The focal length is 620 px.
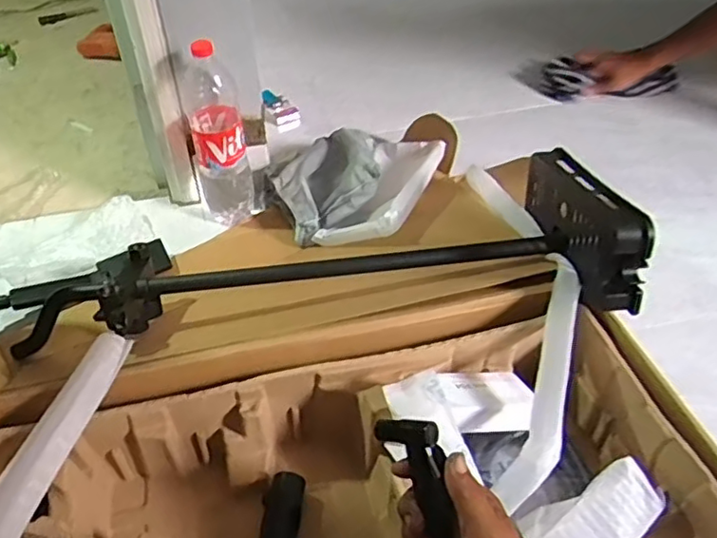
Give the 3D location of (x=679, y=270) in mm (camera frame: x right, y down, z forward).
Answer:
(537, 2, 1091)

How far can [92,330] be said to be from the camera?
0.866m

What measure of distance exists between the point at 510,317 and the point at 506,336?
3.4 cm

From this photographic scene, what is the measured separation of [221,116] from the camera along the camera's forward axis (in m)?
1.006

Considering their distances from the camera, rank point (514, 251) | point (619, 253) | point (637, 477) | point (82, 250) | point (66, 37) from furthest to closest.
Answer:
point (66, 37) > point (82, 250) > point (514, 251) > point (619, 253) > point (637, 477)

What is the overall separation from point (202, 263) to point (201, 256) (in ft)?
0.053

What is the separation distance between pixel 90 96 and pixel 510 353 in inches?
48.67

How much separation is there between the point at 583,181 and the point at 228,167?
0.537 m

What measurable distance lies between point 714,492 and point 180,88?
0.866m

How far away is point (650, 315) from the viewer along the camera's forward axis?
1043 mm

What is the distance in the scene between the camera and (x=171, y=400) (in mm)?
683

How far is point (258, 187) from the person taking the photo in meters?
1.123

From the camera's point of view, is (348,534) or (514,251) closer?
(348,534)

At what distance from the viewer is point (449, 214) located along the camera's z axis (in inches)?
40.39

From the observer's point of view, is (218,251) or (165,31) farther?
(218,251)

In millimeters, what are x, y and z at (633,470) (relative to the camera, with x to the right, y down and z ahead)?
(281, 207, 662)

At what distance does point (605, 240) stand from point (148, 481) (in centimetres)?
59.7

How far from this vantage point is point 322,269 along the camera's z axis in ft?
2.900

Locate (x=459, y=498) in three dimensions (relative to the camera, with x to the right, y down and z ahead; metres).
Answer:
(0.080, 0.185, 0.510)

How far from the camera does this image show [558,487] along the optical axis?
724 millimetres

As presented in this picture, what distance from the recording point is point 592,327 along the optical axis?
780mm

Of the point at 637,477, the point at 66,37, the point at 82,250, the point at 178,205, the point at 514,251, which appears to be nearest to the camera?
the point at 637,477

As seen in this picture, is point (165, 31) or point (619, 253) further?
point (165, 31)
